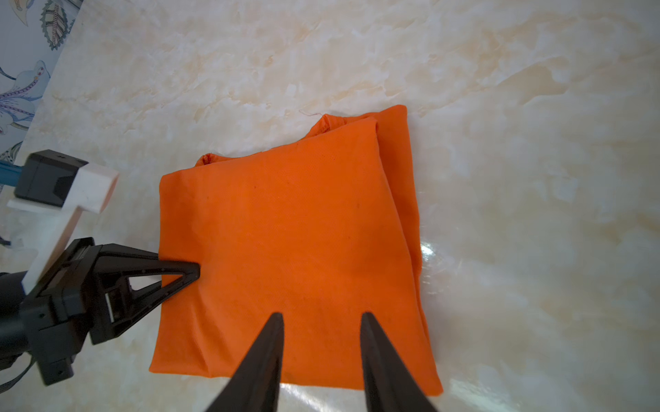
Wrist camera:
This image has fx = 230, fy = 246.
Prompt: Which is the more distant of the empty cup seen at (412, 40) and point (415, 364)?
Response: I can't answer that: there isn't an empty cup in the photo.

Prompt: How far away from the viewer does the orange cloth seen at (286, 231) sit? No need to be exact.
Response: Roughly 20 cm.

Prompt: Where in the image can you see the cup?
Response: I'd need a view that shows the cup, and this one doesn't.

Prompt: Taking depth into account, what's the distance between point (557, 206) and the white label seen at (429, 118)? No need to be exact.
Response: There isn't a white label in this view.

